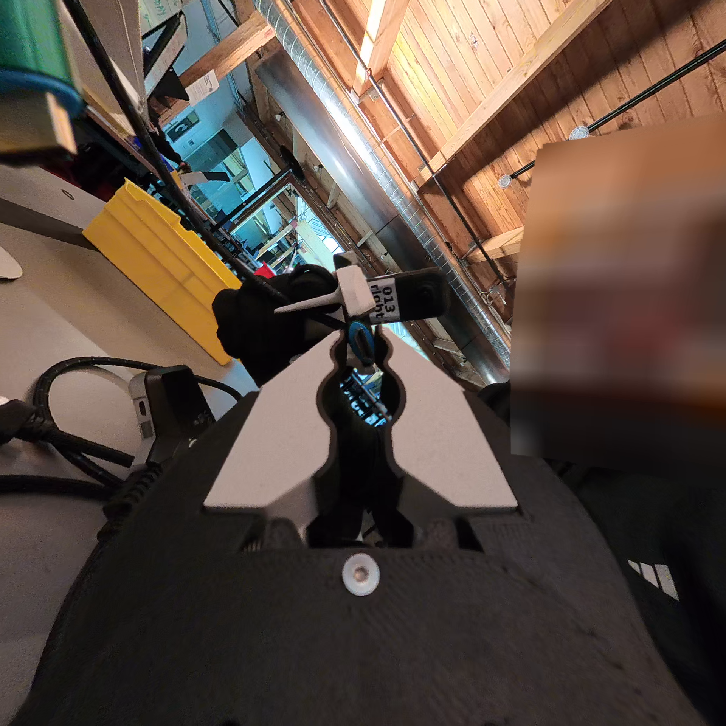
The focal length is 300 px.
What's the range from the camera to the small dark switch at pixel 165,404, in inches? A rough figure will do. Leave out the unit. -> 6
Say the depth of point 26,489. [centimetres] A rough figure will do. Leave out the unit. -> 15
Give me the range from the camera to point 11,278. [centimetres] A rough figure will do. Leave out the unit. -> 26
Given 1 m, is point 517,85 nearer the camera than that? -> No.
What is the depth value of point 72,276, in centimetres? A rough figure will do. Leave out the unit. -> 34
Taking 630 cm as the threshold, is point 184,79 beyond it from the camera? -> No.
